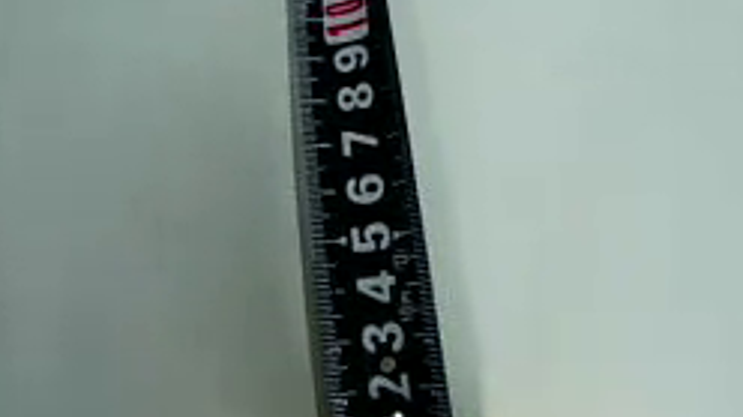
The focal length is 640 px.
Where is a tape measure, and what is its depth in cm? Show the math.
Position in the image: (370, 274)
Endpoints: (296, 102), (400, 87)
Apparent size = √((400 - 296)² + (102 - 87)²) = 105 px
Actual size ≈ 2.2 cm
Distance from the camera = focal length × actual size / apparent size = 640 × 2.2 / 105 = 13.4 cm
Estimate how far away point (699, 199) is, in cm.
13.6
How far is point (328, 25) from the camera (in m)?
0.137
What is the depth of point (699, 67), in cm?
14.4
